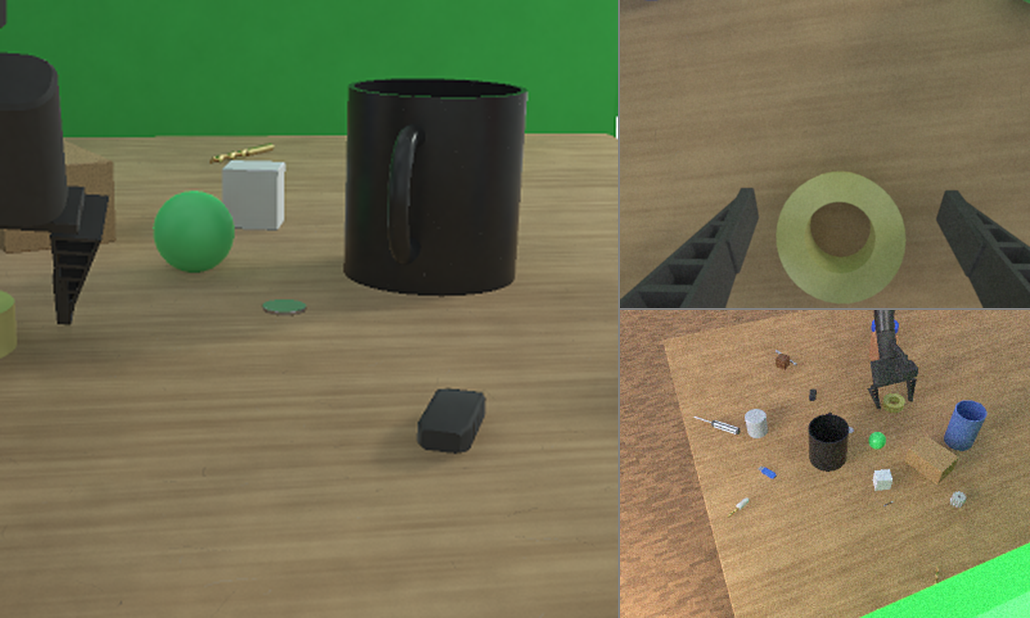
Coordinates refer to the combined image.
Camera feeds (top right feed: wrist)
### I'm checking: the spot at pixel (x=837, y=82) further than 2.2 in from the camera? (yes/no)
yes

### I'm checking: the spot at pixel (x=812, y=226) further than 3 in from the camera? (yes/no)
yes

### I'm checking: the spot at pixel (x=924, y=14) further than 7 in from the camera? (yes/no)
no

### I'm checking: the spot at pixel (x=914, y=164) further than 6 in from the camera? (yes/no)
no

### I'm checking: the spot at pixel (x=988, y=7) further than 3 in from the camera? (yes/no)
yes

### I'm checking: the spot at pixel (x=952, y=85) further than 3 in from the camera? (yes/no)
yes

